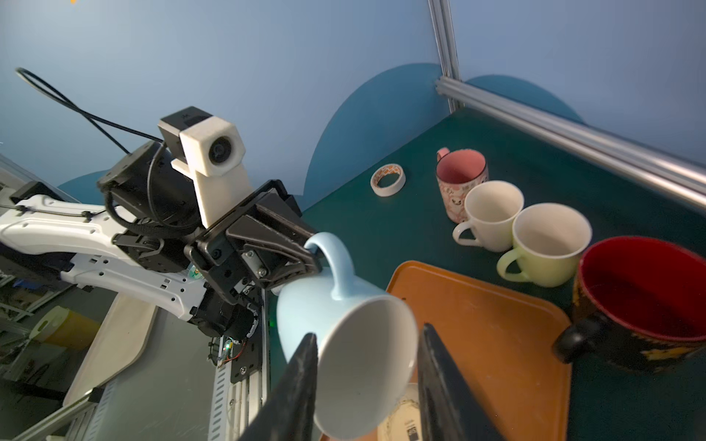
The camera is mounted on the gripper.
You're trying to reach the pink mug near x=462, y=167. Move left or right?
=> right
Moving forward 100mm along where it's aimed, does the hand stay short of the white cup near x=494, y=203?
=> Yes
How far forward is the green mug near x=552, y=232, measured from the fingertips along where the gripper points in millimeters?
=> 225
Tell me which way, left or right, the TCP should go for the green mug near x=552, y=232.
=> right
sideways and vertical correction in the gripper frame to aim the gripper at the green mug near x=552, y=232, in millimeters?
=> right by 277, down by 104
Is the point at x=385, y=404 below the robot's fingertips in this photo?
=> Yes
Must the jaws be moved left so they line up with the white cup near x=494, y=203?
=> No
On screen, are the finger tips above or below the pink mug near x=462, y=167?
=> Below
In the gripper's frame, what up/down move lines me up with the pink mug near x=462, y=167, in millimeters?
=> down by 69
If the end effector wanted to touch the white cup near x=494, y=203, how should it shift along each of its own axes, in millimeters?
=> right by 232, down by 99, forward by 299
